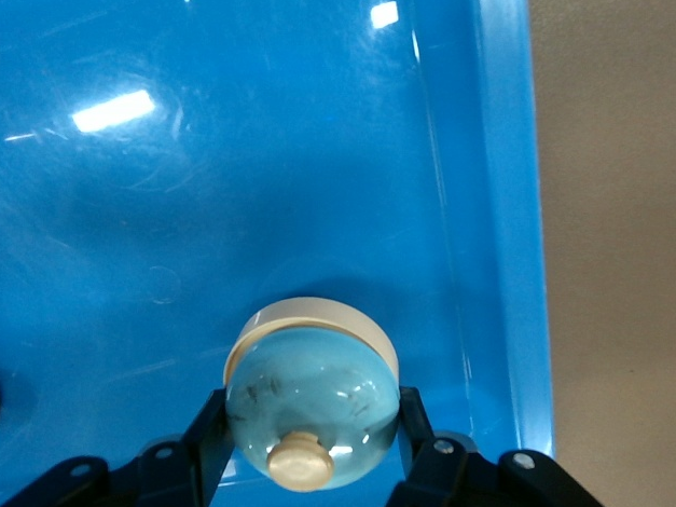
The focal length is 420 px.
* **depth reading for the spot at pixel (253, 329) (centimetres):** 14
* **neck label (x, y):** Not in frame
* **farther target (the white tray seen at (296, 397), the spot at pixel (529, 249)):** No white tray visible
* **the bright-blue tray seen at (318, 155) z distance from camera (centimetres):** 15
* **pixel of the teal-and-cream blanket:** Not in this picture
* **camera range to the spot at pixel (438, 162) (centimetres):** 15
